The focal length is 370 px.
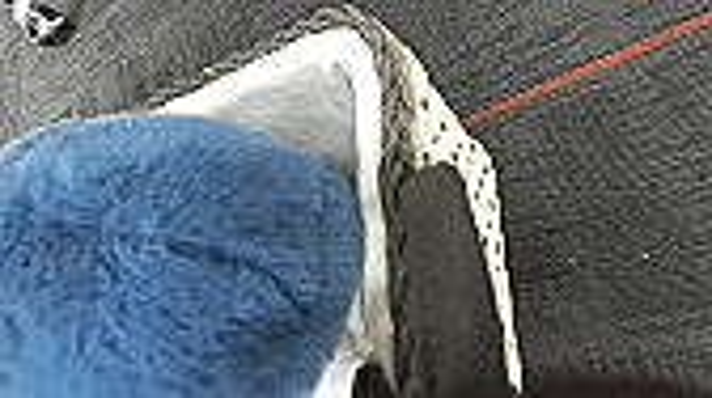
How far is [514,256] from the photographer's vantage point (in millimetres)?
353

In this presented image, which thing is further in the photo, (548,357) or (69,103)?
(69,103)

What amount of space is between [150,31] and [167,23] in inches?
1.78

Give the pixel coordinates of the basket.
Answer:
[447, 150]

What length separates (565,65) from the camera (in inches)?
13.28

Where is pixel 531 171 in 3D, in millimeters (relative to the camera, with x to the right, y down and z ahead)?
(176, -29, 348)

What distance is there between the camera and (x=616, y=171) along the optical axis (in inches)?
12.48

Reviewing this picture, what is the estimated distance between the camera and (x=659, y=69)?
304 millimetres

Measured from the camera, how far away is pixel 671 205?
0.299 meters

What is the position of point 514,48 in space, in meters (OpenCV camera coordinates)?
(0.165, -0.150, 0.358)

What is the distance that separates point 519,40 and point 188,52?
0.483 metres

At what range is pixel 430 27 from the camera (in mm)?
399

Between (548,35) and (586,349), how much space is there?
0.287 m

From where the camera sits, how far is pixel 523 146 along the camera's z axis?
0.353 metres

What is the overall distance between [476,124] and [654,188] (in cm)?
15.7

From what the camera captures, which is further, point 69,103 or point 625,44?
point 69,103

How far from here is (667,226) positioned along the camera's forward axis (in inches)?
11.79

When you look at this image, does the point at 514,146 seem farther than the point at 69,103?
No
